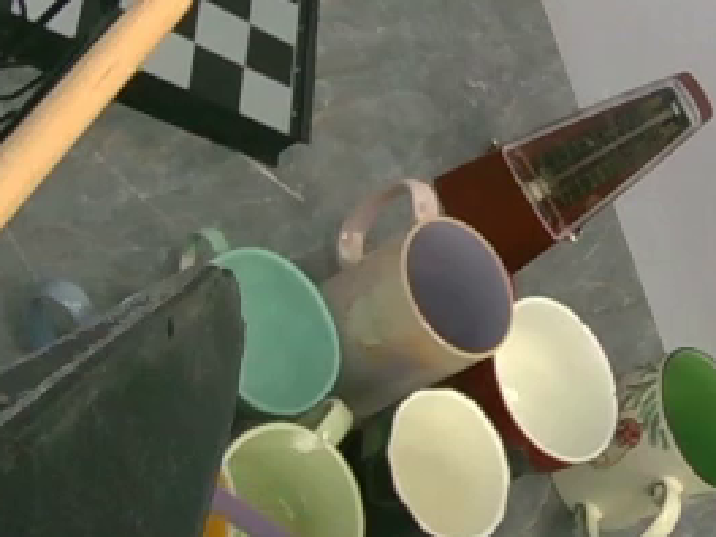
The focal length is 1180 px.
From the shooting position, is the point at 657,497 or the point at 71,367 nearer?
the point at 71,367

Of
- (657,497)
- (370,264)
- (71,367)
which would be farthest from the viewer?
(657,497)

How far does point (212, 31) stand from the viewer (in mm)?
748

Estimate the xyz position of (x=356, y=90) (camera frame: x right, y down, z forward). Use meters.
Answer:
(0.001, -0.131, 0.865)

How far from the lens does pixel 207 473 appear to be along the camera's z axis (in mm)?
144

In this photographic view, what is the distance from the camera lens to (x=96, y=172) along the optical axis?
70.4 cm

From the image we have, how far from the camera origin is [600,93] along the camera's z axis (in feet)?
3.538

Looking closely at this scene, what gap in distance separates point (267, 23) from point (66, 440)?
0.698m

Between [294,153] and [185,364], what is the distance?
67.6 centimetres

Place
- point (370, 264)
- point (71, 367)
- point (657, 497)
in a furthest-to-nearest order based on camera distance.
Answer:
point (657, 497) > point (370, 264) > point (71, 367)

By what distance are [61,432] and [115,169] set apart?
0.620 meters

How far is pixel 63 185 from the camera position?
688mm

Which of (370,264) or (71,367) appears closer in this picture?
(71,367)

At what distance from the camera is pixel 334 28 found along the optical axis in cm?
87.7

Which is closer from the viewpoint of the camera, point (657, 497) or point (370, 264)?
point (370, 264)

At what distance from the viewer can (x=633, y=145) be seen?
31.19 inches

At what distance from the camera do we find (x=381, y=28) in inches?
35.87

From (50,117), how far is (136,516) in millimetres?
352

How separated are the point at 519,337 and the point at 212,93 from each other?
254 mm

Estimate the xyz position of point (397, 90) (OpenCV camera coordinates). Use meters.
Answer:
(0.031, -0.136, 0.895)

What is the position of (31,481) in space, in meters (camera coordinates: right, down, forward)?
(-0.025, 0.016, 0.102)

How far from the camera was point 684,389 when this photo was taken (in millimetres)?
813

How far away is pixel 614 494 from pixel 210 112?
1.210 ft
